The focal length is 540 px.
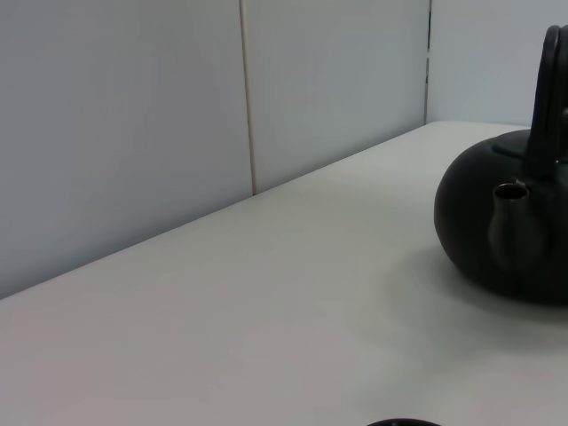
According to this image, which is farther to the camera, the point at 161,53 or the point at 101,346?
the point at 161,53

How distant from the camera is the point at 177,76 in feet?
1.46

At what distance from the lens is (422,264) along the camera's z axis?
38.0cm

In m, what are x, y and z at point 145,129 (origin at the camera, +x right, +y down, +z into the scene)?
(-0.105, -0.069, 0.432)

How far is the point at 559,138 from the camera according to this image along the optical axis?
28.2 cm

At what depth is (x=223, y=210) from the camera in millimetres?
509

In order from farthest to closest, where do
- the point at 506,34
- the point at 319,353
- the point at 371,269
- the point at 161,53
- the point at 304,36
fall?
the point at 506,34 > the point at 304,36 > the point at 161,53 > the point at 371,269 > the point at 319,353

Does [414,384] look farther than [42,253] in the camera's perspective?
No

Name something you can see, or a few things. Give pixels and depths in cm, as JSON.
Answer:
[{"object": "pale panelled wall", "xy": [177, 116], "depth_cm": 45.4}]

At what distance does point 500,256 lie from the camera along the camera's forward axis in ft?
0.90

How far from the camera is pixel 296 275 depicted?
0.37 meters

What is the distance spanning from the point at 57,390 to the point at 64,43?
0.747 feet

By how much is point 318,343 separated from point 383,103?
0.49 m

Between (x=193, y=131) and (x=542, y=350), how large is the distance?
1.036 ft

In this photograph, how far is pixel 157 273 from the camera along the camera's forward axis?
15.37 inches

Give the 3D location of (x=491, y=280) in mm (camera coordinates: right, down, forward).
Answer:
(124, 38, 316)

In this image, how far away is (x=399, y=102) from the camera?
0.75m

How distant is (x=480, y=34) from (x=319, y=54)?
290 millimetres
